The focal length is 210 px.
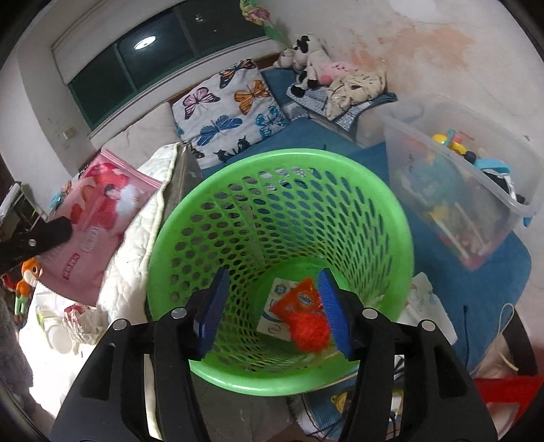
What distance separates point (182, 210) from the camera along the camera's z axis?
254 mm

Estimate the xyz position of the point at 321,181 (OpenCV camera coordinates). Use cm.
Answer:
(6.3, -5.1, 27.0)

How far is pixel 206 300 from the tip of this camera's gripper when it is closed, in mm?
52

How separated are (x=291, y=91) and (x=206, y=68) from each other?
100.1 centimetres

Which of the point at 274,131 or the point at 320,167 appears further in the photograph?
the point at 274,131

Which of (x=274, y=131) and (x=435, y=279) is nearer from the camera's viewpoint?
(x=435, y=279)

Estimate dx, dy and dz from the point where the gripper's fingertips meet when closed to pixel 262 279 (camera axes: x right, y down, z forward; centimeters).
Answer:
(-2.3, 8.2, 27.7)

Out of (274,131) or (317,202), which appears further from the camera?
(274,131)

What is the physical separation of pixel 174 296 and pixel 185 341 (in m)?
0.162

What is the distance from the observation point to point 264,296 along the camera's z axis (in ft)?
1.235

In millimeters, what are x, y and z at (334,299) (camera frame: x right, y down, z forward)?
(28, 37, 90)

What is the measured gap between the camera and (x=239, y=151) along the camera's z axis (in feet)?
3.583

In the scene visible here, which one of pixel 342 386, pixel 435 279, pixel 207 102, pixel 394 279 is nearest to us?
pixel 394 279

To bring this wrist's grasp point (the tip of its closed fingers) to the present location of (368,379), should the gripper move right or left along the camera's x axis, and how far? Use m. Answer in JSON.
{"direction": "right", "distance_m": 0.026}

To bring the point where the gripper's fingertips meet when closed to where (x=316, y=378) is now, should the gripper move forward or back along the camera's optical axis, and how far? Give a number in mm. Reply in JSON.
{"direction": "back", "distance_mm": 25}

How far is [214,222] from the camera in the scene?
298 millimetres

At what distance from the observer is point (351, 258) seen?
12.13 inches

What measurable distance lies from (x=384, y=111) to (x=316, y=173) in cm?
35.5

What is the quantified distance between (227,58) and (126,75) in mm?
1032

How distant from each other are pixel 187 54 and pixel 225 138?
1284 mm

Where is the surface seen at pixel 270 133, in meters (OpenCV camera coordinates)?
(-0.017, -0.482, 1.112)

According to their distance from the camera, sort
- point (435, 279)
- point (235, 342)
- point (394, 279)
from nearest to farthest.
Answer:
point (394, 279) < point (235, 342) < point (435, 279)

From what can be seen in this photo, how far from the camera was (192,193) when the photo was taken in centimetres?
26.5

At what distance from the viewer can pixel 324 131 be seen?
97.5 cm

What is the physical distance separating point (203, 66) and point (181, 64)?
0.855 ft

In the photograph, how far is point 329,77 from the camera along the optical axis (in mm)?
819

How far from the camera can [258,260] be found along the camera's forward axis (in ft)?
1.285
